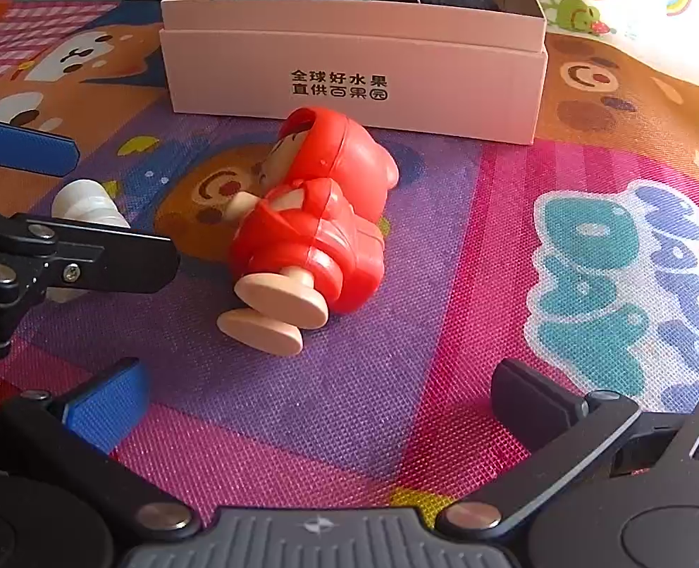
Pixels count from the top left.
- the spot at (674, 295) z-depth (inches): 7.0
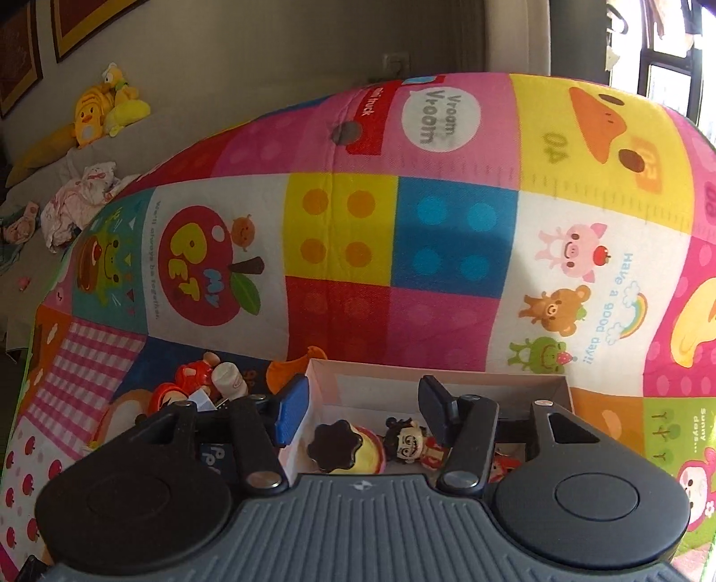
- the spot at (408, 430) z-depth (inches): 9.3
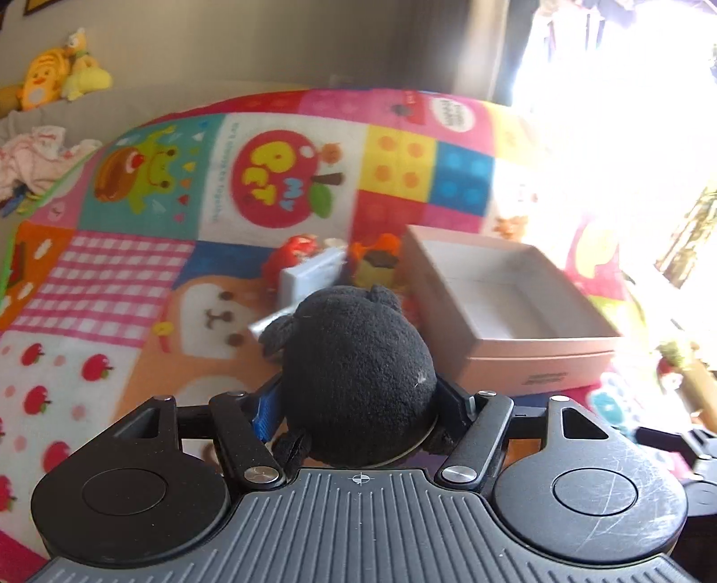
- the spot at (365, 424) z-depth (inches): 4.1
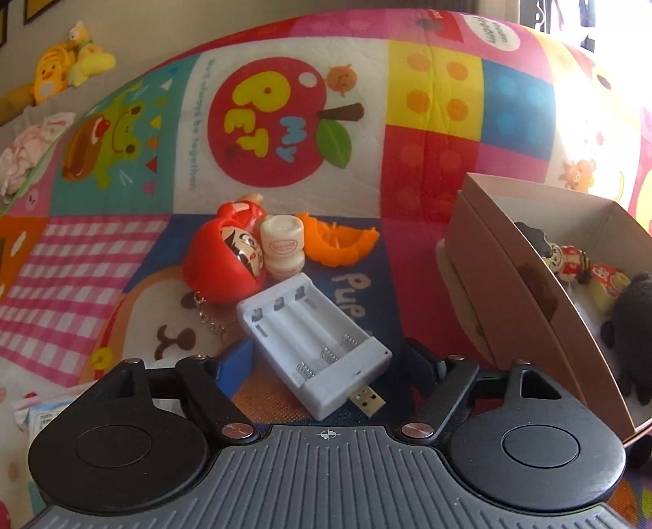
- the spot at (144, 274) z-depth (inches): 8.2
